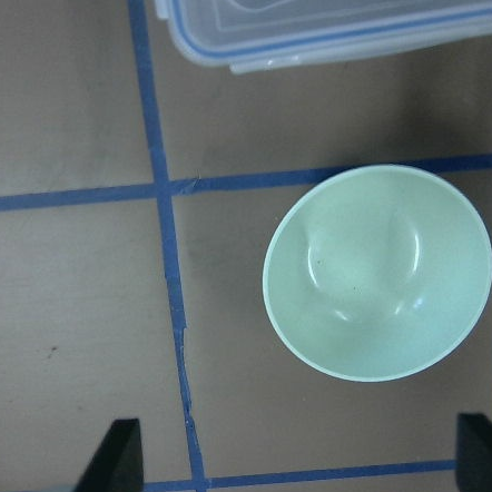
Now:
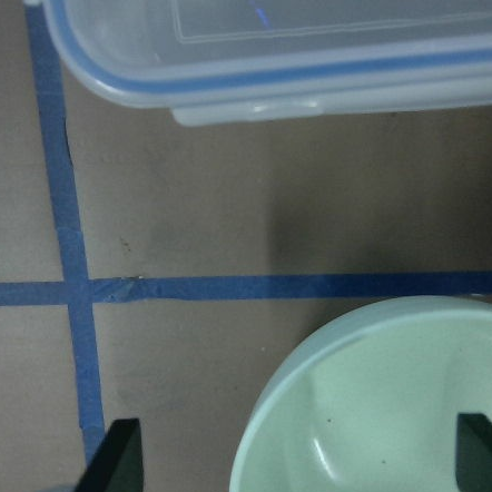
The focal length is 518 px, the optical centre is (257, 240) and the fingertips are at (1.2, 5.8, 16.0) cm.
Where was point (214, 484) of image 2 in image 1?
[251, 311]
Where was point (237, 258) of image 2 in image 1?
[257, 162]
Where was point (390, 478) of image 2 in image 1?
[359, 298]
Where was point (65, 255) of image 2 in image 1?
[154, 166]
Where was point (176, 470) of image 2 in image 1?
[226, 303]
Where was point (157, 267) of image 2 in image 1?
[209, 170]
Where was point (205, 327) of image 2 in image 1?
[240, 208]
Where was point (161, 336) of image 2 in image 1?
[214, 215]
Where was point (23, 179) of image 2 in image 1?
[129, 120]
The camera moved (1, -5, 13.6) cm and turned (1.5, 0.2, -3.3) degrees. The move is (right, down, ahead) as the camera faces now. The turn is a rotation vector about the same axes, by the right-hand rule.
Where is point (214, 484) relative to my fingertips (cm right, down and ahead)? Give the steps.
Same point in image 1: (251, 311)
Lens distortion: small
With the camera's turn undone = (251, 311) rotated by (-1.5, -0.2, 3.3) degrees = (245, 324)
Disparity in y = 324 − 484 = -160 px
Pixels from centre = 324 − 240 = 84 px
Depth = (focal length × move down − pixels from centre × move ahead) / disparity = (518 × (-5) − 84 × 13.6) / (-160) = (-2590 − 1142.4) / (-160) = -3732.4 / (-160) = 23.3 cm
Right of the camera = (x − centre x) × depth / focal length = (214 − 257) × 23.3 / 518 = -1.9 cm
Down from the camera = (y − centre y) × depth / focal length = (484 − 240) × 23.3 / 518 = 11.0 cm
From the fingertips = (right, down, depth) − fingertips = (-1.9, 11.0, 23.3) − (1.2, 5.8, 16.0) = (-3.1, 5.2, 7.3) cm
If I closed now, would that point be between the fingertips? no
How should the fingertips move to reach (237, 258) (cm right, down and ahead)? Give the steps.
Same point in image 1: (257, 162)
Lens distortion: small
With the camera's turn undone = (257, 162) rotated by (-1.5, -0.2, 3.3) degrees = (259, 176)
Disparity in y = 176 − 258 = -82 px
Pixels from centre = 176 − 240 = -64 px
Depth = (focal length × move down − pixels from centre × move ahead) / disparity = (518 × (-5) − (-64) × 13.6) / (-82) = (-2590 − (-870.4)) / (-82) = -1719.6 / (-82) = 21.0 cm
Right of the camera = (x − centre x) × depth / focal length = (237 − 257) × 21.0 / 518 = -0.8 cm
Down from the camera = (y − centre y) × depth / focal length = (258 − 240) × 21.0 / 518 = 0.7 cm
From the fingertips = (right, down, depth) − fingertips = (-0.8, 0.7, 21.0) − (1.2, 5.8, 16.0) = (-2.0, -5.1, 5.0) cm
If I closed now, would that point be between the fingertips? no
